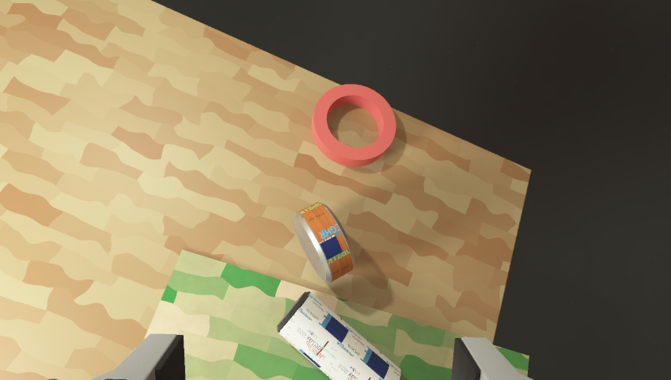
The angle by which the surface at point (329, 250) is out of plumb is 70°.
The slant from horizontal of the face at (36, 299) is 0°.
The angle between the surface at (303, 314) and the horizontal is 5°.
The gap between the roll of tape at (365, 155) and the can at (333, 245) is 3.0 inches.
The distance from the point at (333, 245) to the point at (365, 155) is 5.8 inches.
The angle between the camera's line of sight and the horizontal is 70°.
